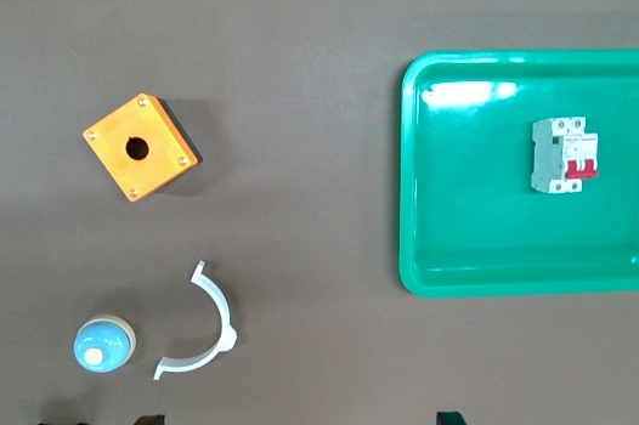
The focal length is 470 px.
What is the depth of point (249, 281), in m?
0.547
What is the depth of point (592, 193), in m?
0.545
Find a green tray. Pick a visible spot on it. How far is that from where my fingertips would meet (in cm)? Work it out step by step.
Where the fingertips would meet: pixel (301, 423), depth ≈ 16.4 cm
Green tray: pixel (479, 232), depth ≈ 54.8 cm
Forward = object depth - fingertip depth = 54.8 - 16.4 = 38.4 cm
Right of the fingertips ≈ 18.3 cm
Down from the fingertips ≈ -8.3 cm
Total distance = √(forward² + right² + down²) = √(38.4² + 18.3² + (-8.3)²) = 43.3 cm
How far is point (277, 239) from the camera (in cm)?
53.7
